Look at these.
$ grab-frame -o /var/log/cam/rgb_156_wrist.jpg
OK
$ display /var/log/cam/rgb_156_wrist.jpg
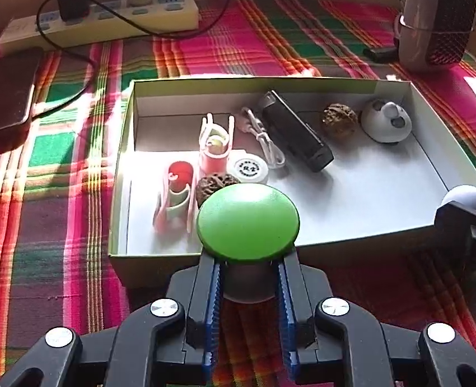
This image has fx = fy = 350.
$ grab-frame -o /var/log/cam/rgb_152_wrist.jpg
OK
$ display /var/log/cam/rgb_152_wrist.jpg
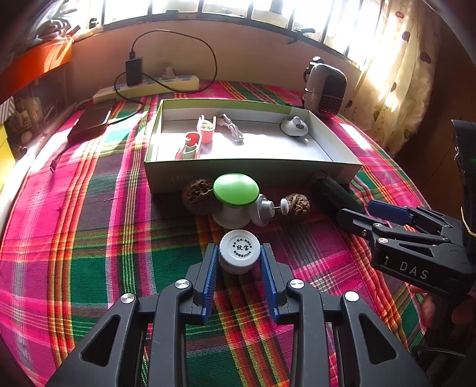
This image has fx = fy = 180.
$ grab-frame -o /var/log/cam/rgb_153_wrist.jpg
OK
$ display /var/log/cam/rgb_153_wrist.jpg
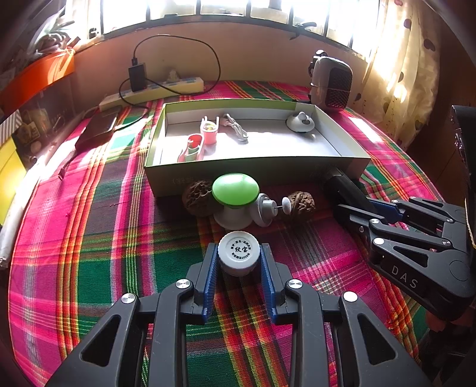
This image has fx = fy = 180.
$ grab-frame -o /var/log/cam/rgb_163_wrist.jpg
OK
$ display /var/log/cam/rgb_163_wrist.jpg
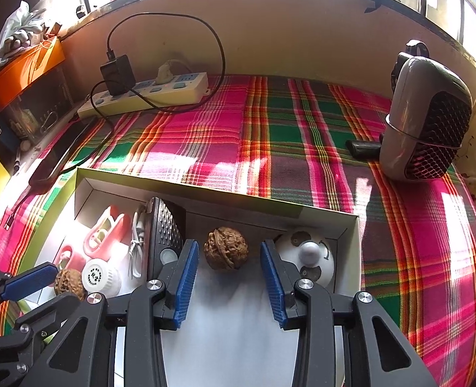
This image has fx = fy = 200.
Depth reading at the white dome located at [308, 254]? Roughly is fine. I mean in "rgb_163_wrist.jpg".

Maybe 11 centimetres.

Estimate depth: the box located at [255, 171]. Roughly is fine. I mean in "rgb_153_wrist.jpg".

I'd say 16 centimetres.

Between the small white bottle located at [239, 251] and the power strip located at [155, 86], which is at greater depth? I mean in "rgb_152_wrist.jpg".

I think the power strip.

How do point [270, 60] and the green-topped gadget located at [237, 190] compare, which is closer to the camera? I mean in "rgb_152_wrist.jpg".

The green-topped gadget located at [237, 190] is nearer the lens.

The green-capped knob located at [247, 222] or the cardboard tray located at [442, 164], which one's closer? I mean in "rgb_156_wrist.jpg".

Should be the green-capped knob.

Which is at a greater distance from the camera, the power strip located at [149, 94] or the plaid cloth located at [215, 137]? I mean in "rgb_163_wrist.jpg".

The power strip, it's more distant.

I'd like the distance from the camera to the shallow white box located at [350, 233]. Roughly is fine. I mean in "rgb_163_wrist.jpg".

Roughly 12 centimetres from the viewpoint.

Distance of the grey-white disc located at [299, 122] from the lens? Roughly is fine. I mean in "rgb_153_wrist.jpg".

Roughly 24 centimetres from the viewpoint.

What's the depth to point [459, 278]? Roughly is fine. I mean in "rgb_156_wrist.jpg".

Roughly 19 centimetres.

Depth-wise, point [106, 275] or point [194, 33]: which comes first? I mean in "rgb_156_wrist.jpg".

Point [106, 275] is closer to the camera.

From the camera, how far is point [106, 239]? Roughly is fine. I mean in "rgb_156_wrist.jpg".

Close to 20 centimetres.

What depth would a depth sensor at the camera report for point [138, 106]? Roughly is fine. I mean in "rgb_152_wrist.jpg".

It's about 28 centimetres away.

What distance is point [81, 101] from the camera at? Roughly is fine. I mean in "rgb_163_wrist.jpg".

Its depth is about 39 centimetres.

